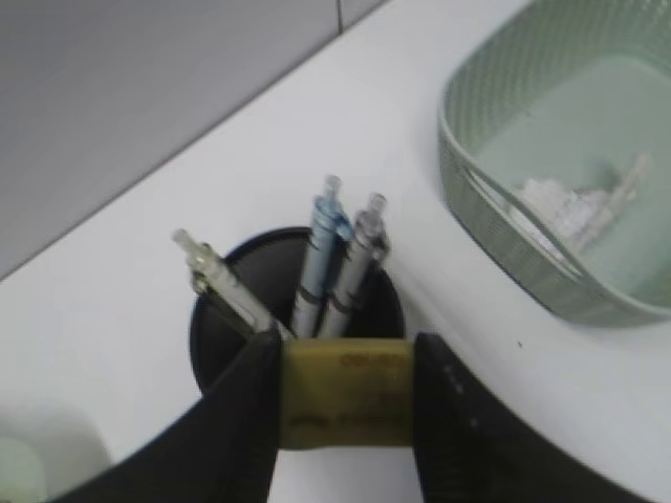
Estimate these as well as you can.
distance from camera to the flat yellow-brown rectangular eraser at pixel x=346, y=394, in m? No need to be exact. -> 0.11 m
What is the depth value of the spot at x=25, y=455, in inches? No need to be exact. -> 9 in
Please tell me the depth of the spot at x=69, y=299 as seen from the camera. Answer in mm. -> 313 mm
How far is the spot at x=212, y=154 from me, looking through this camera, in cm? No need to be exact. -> 34 cm
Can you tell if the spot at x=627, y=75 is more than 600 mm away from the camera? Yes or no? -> no
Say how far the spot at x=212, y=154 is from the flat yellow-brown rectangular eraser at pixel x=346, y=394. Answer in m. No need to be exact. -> 0.26 m
